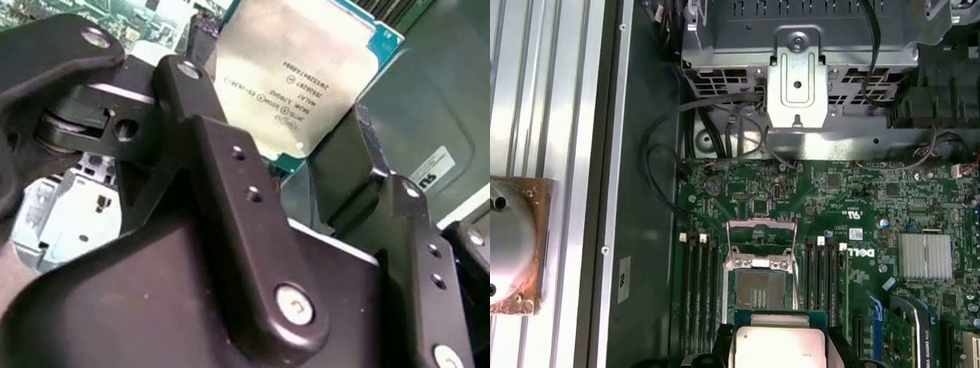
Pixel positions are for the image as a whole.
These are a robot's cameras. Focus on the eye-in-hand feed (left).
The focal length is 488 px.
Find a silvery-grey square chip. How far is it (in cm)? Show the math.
Position in the image: (302, 59)
Opposite edges: (223, 21), (349, 107)
Size in the image = √((349 - 223)² + (107 - 21)²) = 153 px
True size ≈ 4.1 cm
Depth = focal length × true size / size in the image = 488 × 4.1 / 153 = 13.1 cm
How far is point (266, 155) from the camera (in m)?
0.143
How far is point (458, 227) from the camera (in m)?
0.113
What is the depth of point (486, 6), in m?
0.239
